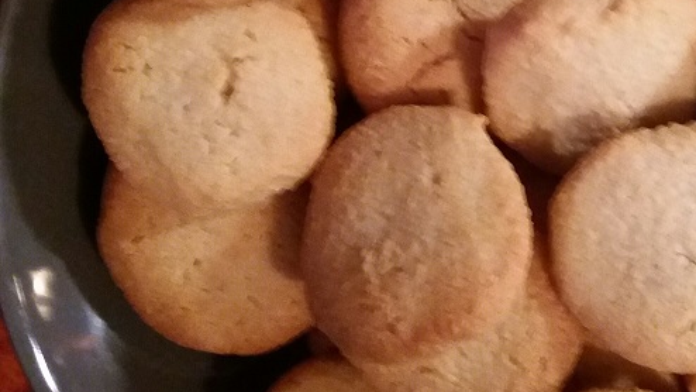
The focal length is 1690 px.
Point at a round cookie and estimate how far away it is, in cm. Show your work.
Location: (414, 233)
Edge pixels: (369, 360), (457, 109)
Span in pixels = sqrt((457 - 369)^2 + (360 - 109)^2) = 266 px
Physical span: about 5.5 cm
Distance from the camera = focal length * physical span / span in pixels = 1690 * 5.5 / 266 = 34.9 cm
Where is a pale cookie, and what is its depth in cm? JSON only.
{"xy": [678, 247], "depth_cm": 35.2}
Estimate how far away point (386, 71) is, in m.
0.360
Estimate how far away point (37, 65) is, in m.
0.353
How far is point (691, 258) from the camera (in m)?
0.351
